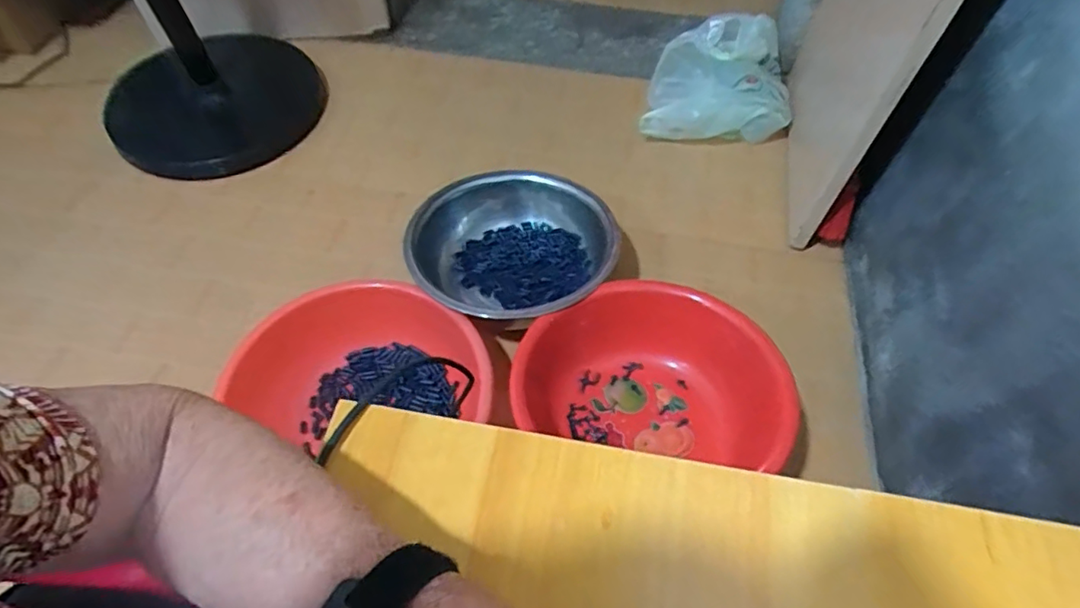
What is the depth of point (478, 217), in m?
0.891
